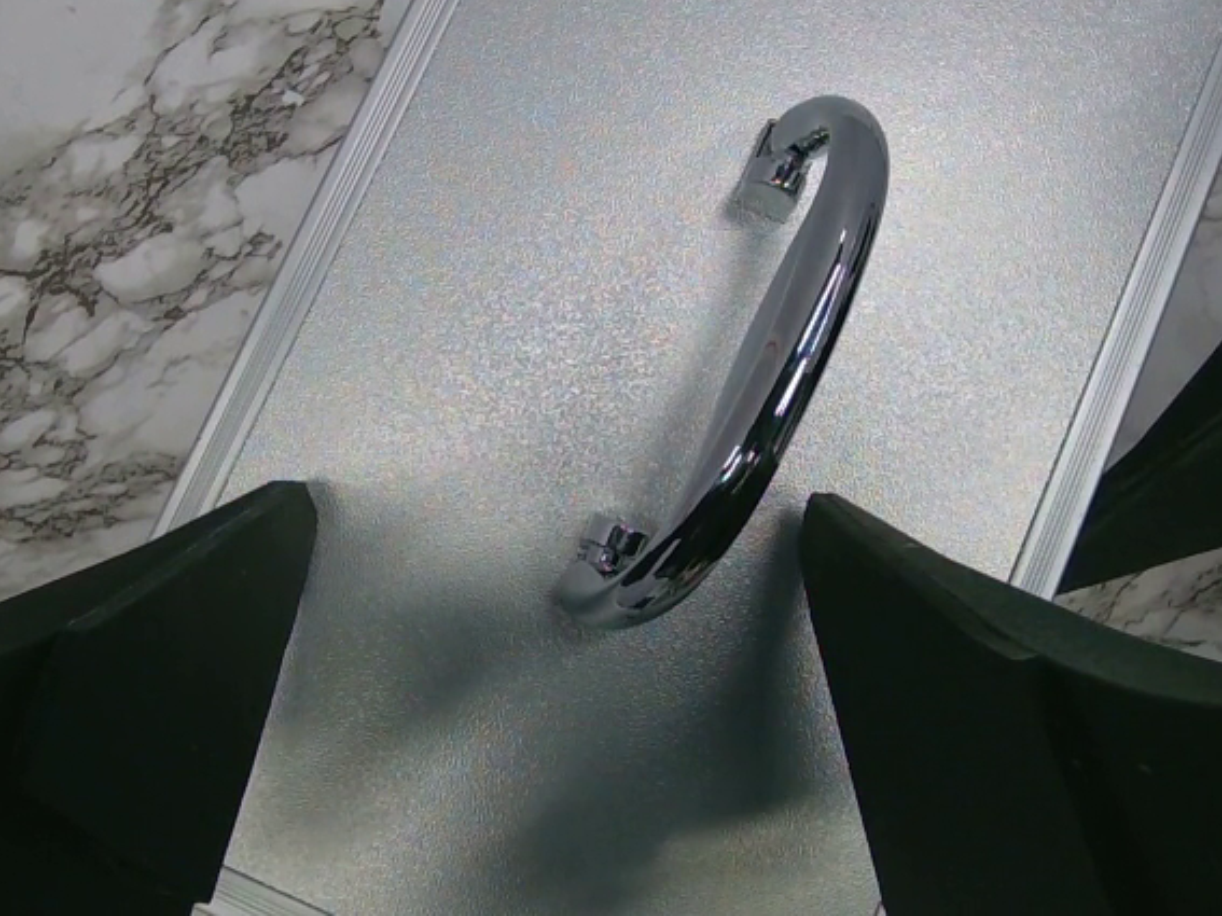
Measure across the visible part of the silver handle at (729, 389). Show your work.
True span: about 8.5 cm
Endpoints: (622, 626), (859, 104)
Span in the image = sqrt((859 - 622)^2 + (626 - 104)^2) = 573 px
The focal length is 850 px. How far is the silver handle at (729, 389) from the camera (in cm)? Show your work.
Depth = focal length * true span / span in the image = 850 * 8.5 / 573 = 12.6 cm
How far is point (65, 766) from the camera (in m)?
0.081
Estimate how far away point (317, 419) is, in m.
0.154
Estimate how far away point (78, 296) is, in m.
0.314
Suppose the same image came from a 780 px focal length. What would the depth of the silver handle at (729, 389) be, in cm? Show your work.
Depth = focal length * true span / span in the image = 780 * 8.5 / 573 = 11.6 cm
